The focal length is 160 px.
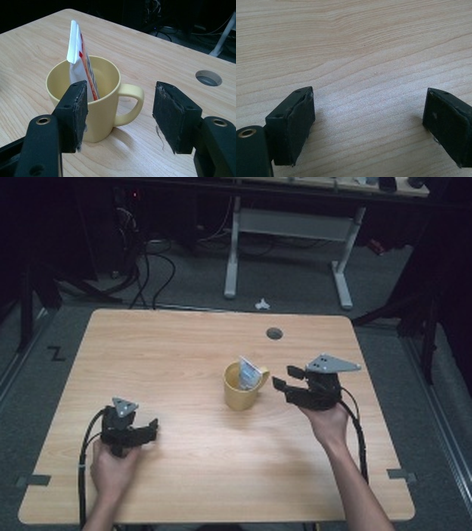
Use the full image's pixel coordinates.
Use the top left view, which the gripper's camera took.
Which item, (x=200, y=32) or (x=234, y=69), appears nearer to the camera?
(x=234, y=69)

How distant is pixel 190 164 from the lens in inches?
8.52

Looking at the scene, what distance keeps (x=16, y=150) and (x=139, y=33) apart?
0.46 meters

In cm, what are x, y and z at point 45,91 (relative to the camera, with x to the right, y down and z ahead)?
(-14.2, 0.5, 30.4)

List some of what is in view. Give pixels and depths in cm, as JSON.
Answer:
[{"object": "yellow mug", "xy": [94, 107], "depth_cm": 16.4}]

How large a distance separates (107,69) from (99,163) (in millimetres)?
127

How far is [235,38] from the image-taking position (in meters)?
1.70

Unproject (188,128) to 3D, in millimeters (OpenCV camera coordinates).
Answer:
(33, 19, 77)

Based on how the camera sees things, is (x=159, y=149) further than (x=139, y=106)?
Yes

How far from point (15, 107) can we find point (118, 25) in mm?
376

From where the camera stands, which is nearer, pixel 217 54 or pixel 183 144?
pixel 183 144

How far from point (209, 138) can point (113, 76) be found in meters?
0.15

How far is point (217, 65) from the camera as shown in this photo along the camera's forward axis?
369mm

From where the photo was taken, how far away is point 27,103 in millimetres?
281

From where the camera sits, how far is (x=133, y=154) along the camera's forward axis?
0.733 ft

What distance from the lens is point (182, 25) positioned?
156.0 cm

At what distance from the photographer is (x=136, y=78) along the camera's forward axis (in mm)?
333

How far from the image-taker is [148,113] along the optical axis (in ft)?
0.89
